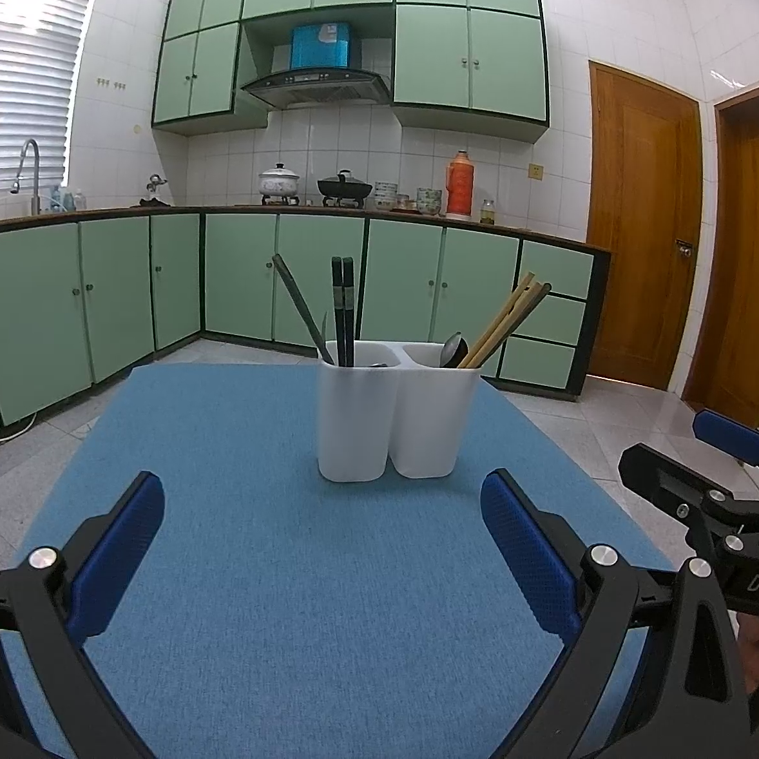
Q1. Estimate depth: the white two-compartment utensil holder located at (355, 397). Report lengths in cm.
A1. Approximately 33.0 centimeters.

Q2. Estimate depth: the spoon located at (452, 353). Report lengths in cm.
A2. Approximately 37.5 centimeters.

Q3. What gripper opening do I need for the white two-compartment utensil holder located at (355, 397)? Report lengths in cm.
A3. Something like 6.8 centimeters.

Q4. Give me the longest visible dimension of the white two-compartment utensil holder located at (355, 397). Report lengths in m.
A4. Probably 0.137 meters.

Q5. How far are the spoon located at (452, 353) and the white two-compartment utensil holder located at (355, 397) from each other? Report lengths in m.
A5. Roughly 0.116 meters.

